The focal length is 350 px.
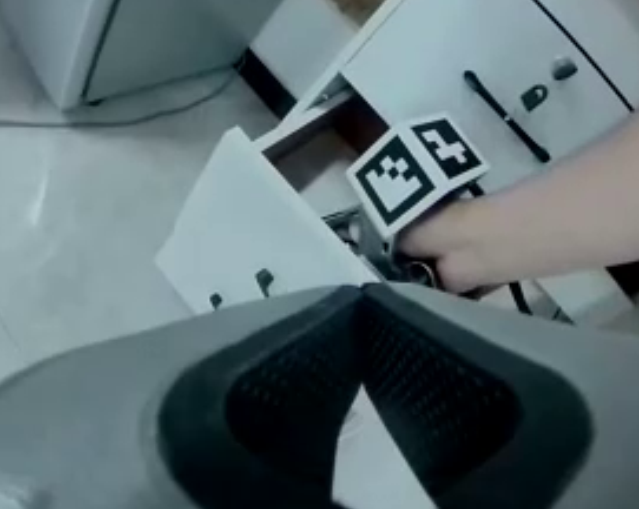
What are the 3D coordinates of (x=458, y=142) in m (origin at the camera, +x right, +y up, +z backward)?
(0.110, 0.084, -0.258)

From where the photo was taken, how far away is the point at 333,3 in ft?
2.480

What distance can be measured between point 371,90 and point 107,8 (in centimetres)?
43.5

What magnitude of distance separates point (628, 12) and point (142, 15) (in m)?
0.683

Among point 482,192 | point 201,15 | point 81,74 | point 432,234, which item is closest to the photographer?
point 432,234

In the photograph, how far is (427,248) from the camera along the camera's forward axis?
0.279 metres

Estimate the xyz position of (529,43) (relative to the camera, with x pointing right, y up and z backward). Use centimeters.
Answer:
(18.5, 17.3, -23.8)

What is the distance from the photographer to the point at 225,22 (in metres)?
0.691

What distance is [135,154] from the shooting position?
0.673 m

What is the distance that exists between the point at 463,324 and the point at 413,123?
19.8cm

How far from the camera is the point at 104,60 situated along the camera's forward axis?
0.524 m

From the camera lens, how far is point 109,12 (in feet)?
1.427

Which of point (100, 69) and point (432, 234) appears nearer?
point (432, 234)

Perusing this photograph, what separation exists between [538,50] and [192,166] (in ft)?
2.294

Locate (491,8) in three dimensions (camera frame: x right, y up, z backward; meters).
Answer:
(0.151, 0.206, -0.234)

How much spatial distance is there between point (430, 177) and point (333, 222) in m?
0.119

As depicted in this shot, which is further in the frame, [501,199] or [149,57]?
[149,57]

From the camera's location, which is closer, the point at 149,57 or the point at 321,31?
the point at 149,57

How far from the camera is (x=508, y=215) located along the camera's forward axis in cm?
23.1

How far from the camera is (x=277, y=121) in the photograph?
97.5cm

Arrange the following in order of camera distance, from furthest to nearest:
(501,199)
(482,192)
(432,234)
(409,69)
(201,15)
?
(201,15) → (482,192) → (409,69) → (432,234) → (501,199)

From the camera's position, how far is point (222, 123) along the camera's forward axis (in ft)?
2.778

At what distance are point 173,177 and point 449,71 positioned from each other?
60.3cm
